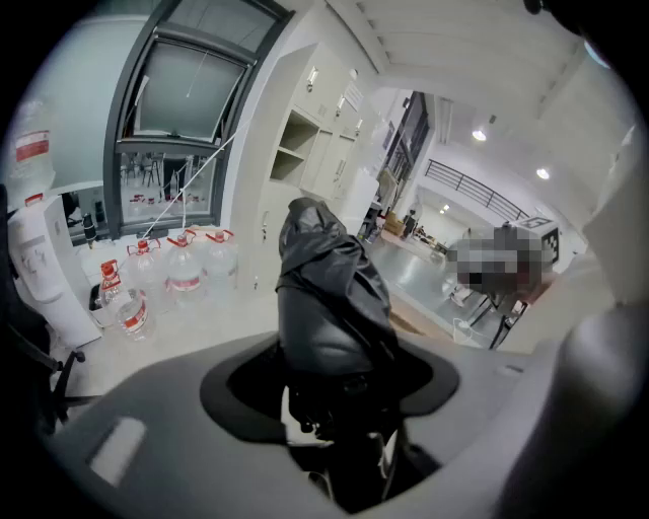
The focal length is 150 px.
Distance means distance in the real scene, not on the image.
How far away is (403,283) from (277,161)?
213.3cm

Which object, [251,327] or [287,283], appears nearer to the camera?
[287,283]

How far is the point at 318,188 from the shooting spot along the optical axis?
0.95 m

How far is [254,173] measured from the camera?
81.3cm

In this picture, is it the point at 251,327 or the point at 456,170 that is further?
the point at 456,170

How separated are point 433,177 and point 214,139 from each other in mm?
6868

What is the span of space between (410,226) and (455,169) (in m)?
3.04

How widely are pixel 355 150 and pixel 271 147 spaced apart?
80.6 cm

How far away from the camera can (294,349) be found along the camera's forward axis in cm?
8.6

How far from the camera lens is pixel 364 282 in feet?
0.31

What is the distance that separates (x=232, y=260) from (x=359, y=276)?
121.3 centimetres

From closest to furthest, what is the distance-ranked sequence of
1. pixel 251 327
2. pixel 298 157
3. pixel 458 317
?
1. pixel 298 157
2. pixel 251 327
3. pixel 458 317

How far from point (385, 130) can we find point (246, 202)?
5.659 feet

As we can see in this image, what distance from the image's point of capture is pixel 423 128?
3643mm

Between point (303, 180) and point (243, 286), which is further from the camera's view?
point (243, 286)

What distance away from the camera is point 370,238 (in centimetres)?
301.9

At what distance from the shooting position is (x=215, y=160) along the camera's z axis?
1.08m

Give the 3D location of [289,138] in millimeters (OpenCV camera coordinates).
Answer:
(-286, -923, 981)

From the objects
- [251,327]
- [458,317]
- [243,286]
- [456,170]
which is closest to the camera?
[251,327]

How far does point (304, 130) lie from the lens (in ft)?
2.92

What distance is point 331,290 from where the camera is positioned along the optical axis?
88 millimetres

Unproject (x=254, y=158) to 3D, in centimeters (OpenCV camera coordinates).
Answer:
(-44.8, -61.5, 79.3)

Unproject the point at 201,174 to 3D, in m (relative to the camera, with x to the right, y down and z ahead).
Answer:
(-1.185, -0.790, 1.098)
